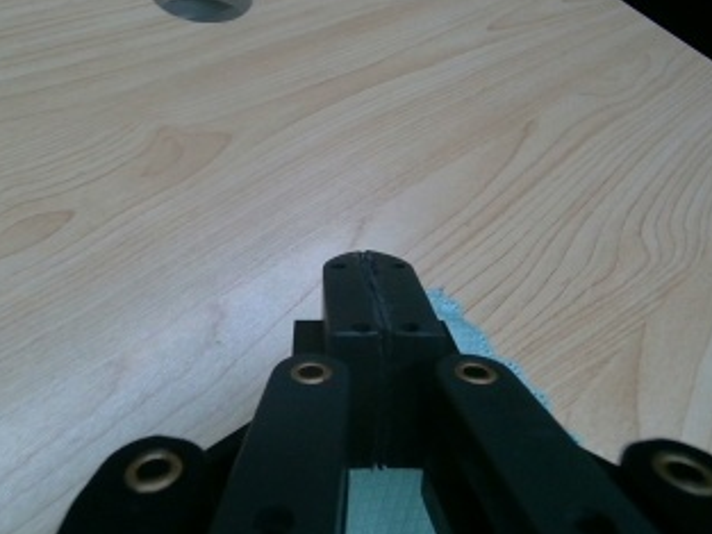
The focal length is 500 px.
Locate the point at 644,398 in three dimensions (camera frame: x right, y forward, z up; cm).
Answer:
(9.9, 17.8, -4.5)

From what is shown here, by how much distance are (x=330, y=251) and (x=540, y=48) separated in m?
0.194

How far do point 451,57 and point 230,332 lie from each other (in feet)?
0.625

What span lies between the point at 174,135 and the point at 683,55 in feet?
1.024

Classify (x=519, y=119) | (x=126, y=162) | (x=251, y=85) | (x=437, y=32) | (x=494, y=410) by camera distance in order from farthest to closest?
(x=437, y=32), (x=519, y=119), (x=251, y=85), (x=126, y=162), (x=494, y=410)

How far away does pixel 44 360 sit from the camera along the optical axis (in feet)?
0.438

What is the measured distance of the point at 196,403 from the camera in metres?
0.139

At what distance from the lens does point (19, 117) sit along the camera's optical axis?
0.175 metres

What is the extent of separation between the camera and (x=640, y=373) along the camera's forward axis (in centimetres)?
18.3

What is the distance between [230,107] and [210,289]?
0.286 feet

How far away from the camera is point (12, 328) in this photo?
0.136 metres

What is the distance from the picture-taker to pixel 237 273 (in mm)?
164

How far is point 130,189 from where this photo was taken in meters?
0.170

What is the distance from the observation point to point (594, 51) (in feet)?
0.976

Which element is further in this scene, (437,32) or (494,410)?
(437,32)

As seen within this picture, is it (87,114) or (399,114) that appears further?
(399,114)

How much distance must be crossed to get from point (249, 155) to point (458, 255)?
0.090m

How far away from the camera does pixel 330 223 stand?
18.4 centimetres

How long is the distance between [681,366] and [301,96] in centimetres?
18.3

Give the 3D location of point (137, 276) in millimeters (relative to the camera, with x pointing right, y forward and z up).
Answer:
(-71, 154, -3)

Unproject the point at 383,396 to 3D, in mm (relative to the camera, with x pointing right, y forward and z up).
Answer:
(4, 84, -22)

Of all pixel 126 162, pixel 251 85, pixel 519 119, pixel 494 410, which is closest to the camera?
pixel 494 410

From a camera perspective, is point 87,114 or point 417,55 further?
point 417,55
